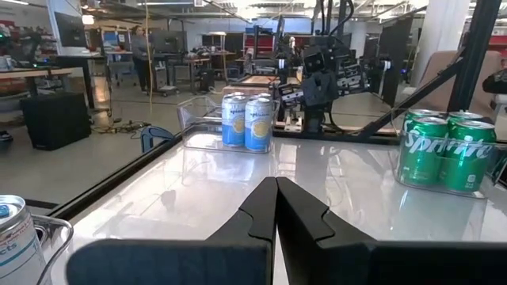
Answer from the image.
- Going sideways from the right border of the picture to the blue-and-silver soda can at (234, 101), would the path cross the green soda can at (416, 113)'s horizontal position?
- Yes.
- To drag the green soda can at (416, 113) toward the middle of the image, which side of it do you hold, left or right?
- Left.
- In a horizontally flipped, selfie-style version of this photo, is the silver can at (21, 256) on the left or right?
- Right.
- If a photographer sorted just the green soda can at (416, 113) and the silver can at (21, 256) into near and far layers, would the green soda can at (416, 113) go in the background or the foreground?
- The background.
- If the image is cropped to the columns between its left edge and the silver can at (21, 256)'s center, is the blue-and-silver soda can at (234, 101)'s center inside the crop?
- No.
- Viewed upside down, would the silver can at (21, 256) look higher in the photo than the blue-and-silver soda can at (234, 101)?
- Yes.
